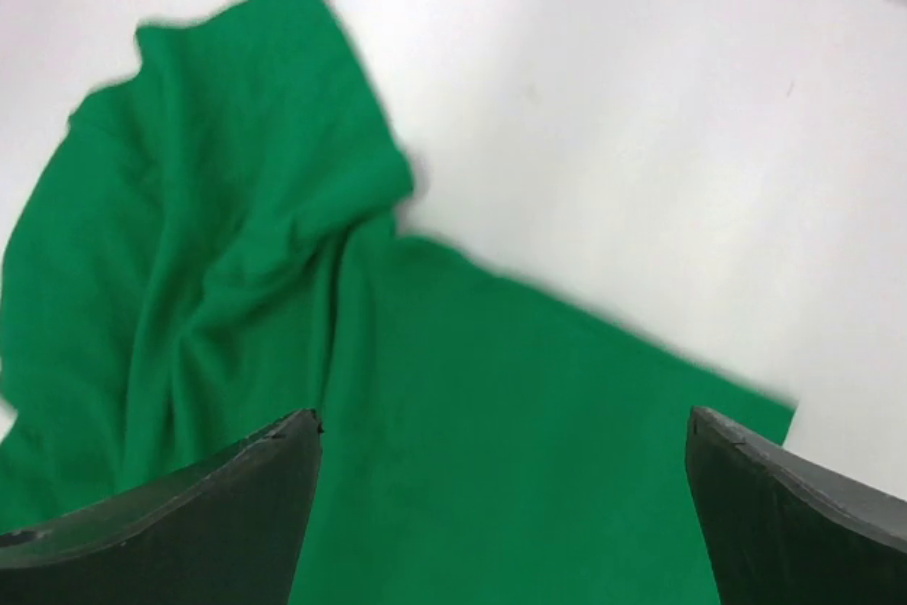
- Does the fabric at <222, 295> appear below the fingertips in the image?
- No.
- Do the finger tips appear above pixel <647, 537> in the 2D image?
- Yes.
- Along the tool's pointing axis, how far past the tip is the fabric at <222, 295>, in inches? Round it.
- Roughly 6 inches.
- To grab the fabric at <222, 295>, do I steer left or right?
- The fabric at <222, 295>? left.
